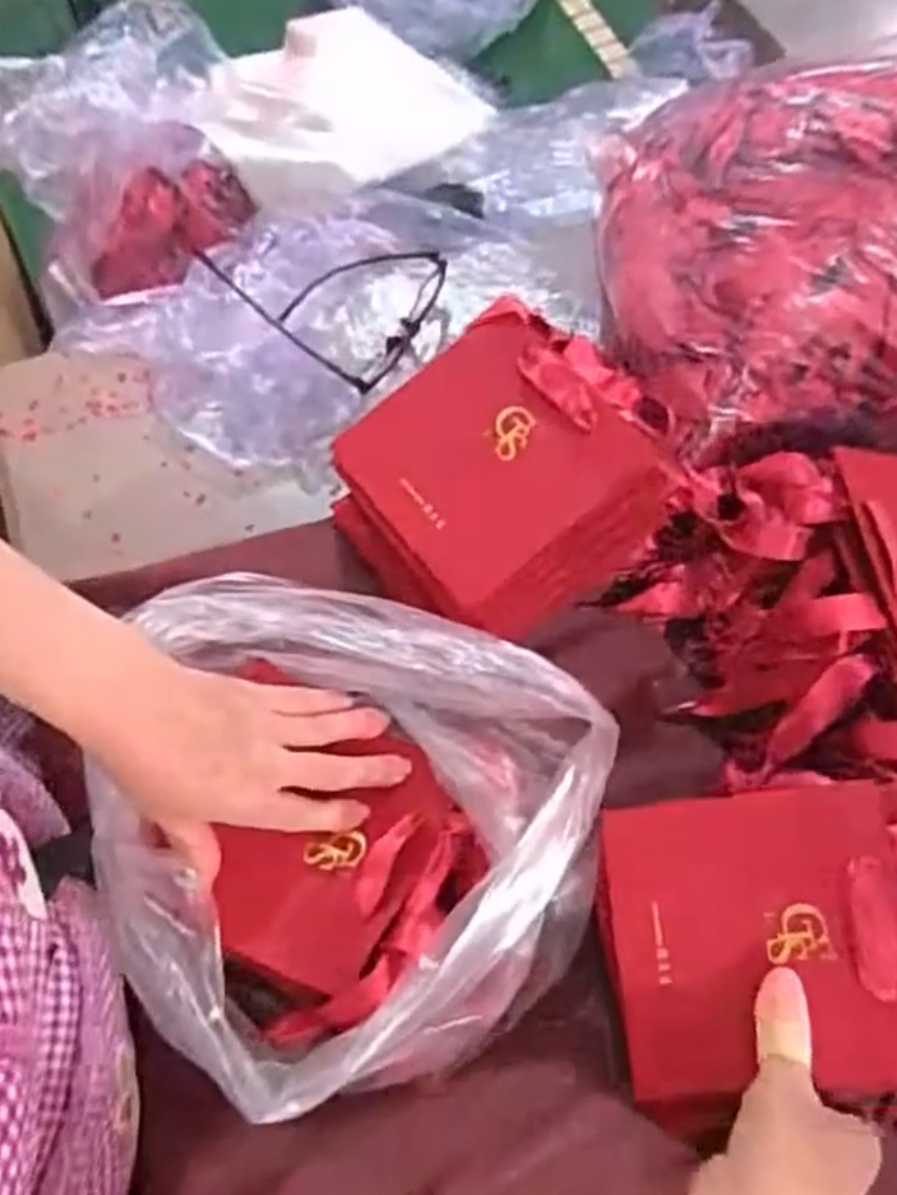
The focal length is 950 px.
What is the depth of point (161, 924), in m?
0.40
